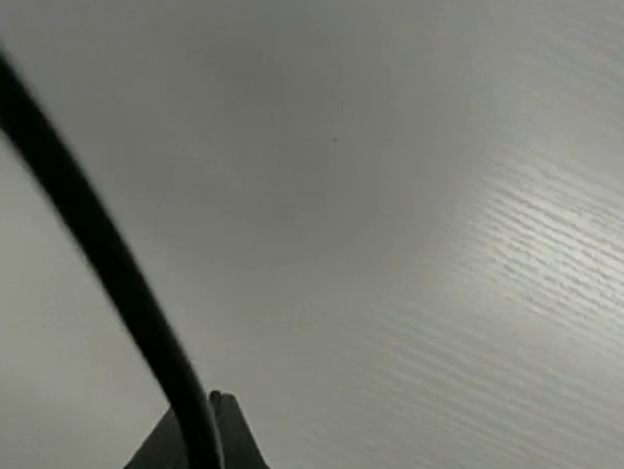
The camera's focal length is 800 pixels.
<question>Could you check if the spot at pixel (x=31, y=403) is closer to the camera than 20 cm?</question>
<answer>No.</answer>
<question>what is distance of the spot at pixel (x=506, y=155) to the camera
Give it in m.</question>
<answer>Maybe 0.294 m.</answer>
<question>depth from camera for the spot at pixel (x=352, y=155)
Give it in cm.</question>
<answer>The camera is 29.5 cm from the spot at pixel (x=352, y=155).</answer>
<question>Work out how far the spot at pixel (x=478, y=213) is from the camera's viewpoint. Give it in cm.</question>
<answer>29.1 cm.</answer>
